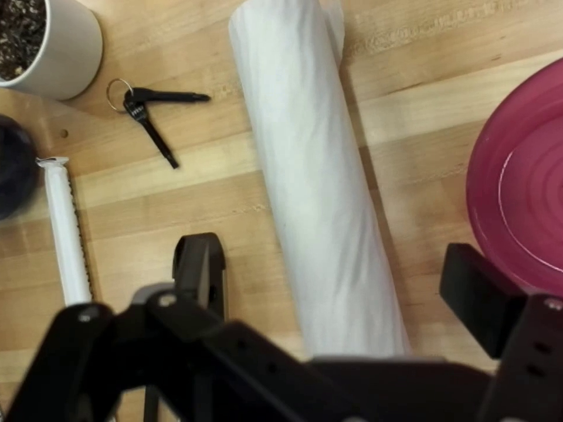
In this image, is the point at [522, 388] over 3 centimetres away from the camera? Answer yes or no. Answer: Yes.
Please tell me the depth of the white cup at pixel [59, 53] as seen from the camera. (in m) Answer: Depth: 0.281 metres.
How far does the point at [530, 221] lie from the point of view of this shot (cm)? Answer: It's about 22.9 centimetres away.
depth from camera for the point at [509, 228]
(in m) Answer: Roughly 0.229 metres.
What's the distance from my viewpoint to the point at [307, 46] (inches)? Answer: 9.0 inches or so.
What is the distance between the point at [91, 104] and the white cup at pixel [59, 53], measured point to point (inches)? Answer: About 1.9 inches, straight-line.
